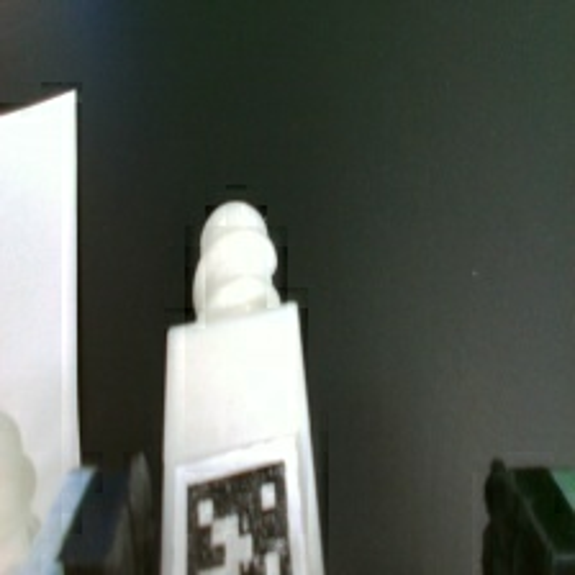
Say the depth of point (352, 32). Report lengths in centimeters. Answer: Around 18.4 cm.
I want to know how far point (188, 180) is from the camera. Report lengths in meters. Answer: Looks like 0.154 m.
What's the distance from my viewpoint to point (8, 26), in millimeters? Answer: 188 mm or so.
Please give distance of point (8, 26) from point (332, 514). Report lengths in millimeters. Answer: Estimated: 192 mm.
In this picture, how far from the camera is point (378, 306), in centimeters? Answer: Approximately 13.3 cm.
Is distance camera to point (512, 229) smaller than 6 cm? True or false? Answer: false
